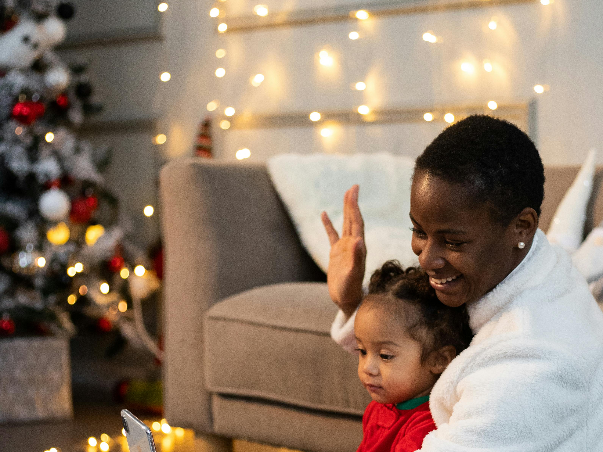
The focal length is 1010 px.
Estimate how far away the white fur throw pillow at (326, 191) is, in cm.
235.4
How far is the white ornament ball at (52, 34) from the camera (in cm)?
319.3
